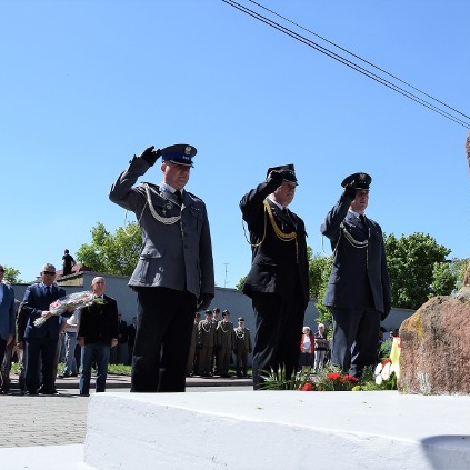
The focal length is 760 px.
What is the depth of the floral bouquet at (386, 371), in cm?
490.2
